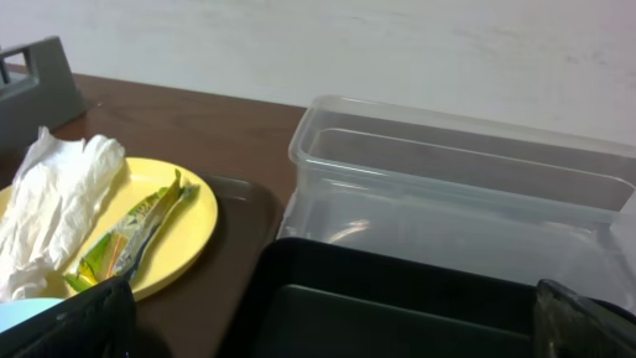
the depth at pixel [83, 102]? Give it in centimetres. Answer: About 52.3 centimeters
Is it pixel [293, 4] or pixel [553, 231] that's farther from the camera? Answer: Pixel [293, 4]
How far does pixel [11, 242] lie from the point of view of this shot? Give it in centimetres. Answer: About 29.2 centimeters
